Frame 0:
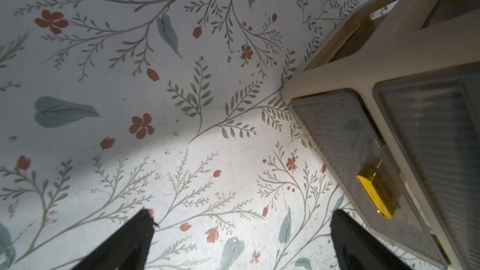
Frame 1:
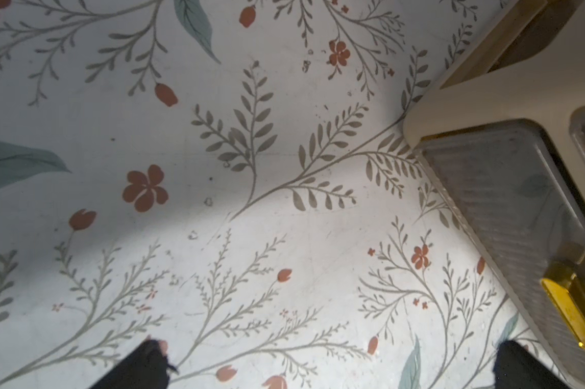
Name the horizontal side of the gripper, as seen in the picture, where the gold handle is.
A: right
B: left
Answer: A
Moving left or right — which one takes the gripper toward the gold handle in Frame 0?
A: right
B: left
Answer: A
